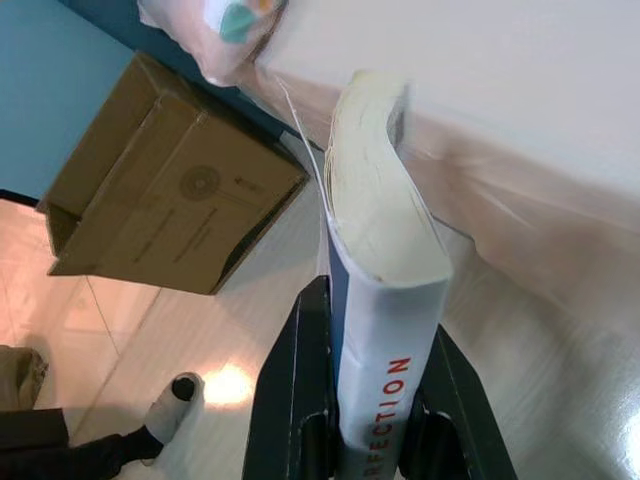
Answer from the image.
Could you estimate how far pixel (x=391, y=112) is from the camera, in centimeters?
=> Pixel (x=391, y=112) sits about 8.1 cm away.
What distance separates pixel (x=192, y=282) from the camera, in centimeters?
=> Roughly 94.6 cm.
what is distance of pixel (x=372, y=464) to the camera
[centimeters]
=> Approximately 7.2 cm.
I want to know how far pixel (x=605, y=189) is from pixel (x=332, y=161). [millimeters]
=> 272 mm or so.
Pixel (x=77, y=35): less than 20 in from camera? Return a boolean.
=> false
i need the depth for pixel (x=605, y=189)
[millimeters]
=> The camera is 268 mm from pixel (x=605, y=189).
